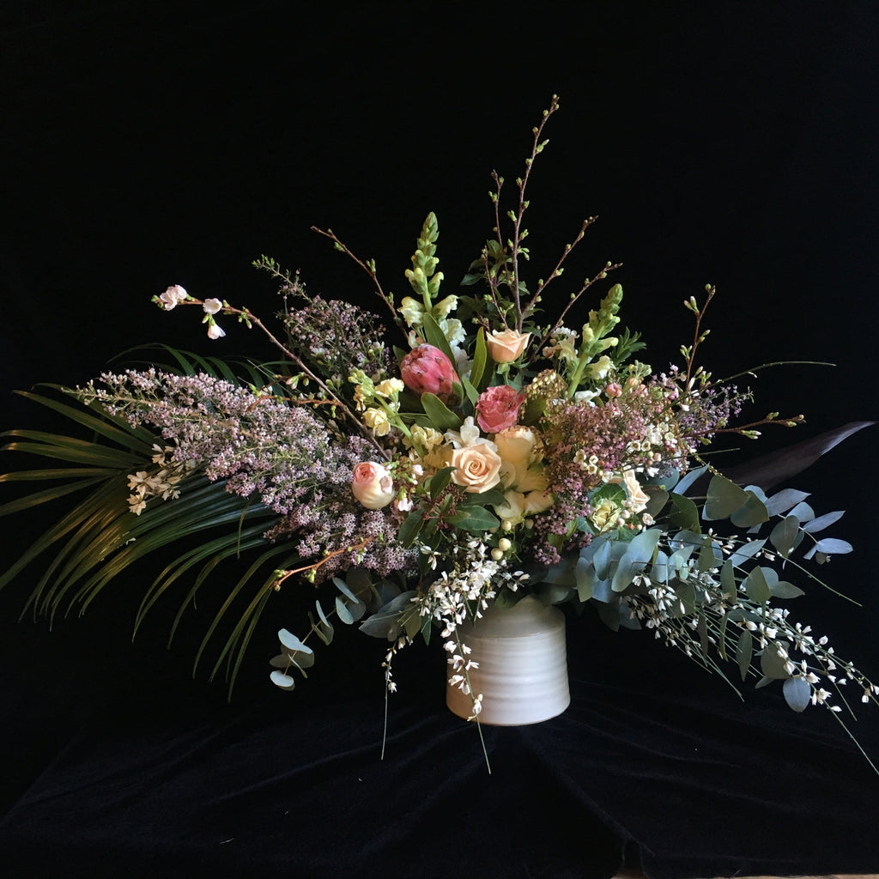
distance from the white ceramic vase near x=515, y=665 to the peach rose near x=475, y=467 is roughly 0.36 m
The peach rose near x=475, y=467 is at a depth of 1.68 m.
The camera is separated from the small white flower cluster near x=457, y=601 by 1.78 m.
The distance of the small white flower cluster near x=457, y=601 from the pink flower bloom near x=429, y=372 is about 0.30 m.
Along the camera's viewing axis, pixel x=309, y=273 is 2.40 m out.
From the camera's viewpoint, the farther of pixel x=462, y=0 and the pink flower bloom near x=429, y=372 is pixel x=462, y=0.
Comparing how far pixel x=856, y=350 and pixel x=483, y=477 are from the camera, the nearer is pixel x=483, y=477.
The distance from pixel x=462, y=0 to pixel x=856, y=350 is 0.87 m.
